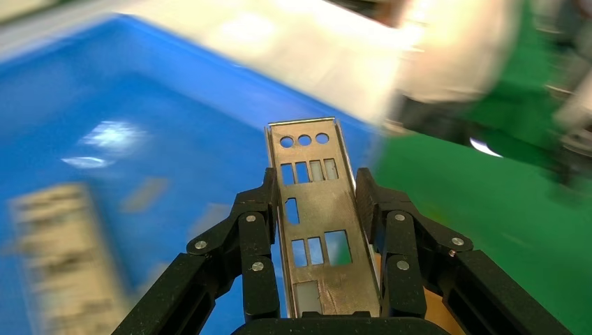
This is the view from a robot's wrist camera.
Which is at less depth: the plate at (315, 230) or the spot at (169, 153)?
the plate at (315, 230)
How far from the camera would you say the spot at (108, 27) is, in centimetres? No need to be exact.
35 centimetres
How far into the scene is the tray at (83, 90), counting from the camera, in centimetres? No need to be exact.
35 centimetres
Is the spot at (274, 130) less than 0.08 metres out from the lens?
no
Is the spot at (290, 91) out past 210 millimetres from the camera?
yes
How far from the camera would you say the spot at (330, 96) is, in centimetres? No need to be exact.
43 centimetres
